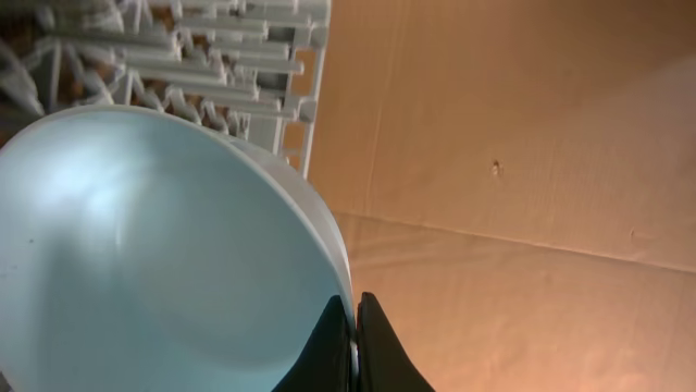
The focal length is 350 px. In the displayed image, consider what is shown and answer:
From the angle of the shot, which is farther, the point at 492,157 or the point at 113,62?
the point at 492,157

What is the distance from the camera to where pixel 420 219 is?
58.2 centimetres

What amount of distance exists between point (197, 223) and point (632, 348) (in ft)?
2.19

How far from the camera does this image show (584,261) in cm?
53.5

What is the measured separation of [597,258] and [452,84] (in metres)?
0.35

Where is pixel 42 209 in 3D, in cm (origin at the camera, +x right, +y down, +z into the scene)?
(-10.3, 0.5, 12.0)

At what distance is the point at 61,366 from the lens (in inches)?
4.92

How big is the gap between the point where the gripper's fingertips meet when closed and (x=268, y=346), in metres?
0.06

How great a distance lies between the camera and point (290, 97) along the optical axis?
1.479ft

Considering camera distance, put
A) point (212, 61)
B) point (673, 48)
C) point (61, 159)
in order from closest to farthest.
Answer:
point (61, 159), point (212, 61), point (673, 48)

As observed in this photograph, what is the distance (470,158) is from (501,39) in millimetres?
191

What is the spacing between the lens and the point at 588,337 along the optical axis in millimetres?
539

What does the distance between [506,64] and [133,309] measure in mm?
584

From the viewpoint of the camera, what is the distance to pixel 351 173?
603 millimetres

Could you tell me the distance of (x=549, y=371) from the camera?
0.55 meters

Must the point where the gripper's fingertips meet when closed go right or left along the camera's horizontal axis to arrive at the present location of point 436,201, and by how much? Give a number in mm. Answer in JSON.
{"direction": "right", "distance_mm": 150}

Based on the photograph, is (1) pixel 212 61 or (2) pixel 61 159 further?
(1) pixel 212 61

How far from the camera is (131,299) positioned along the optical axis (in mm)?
143

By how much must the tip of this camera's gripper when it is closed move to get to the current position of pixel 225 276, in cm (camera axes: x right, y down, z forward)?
(-4.7, -0.3, 4.4)

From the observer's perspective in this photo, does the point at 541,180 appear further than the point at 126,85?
Yes

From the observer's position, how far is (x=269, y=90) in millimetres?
451

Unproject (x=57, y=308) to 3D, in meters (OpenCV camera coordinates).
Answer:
(-0.105, 0.042, 0.127)

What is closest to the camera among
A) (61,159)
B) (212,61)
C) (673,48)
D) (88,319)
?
(61,159)

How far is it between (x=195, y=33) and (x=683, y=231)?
27.02 inches

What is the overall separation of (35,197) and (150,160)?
38 mm

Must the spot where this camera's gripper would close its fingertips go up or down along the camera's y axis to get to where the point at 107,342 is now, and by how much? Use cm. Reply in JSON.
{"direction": "down", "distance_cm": 2.2}

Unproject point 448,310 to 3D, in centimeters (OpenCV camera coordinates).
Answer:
(17.1, 19.2, 57.9)
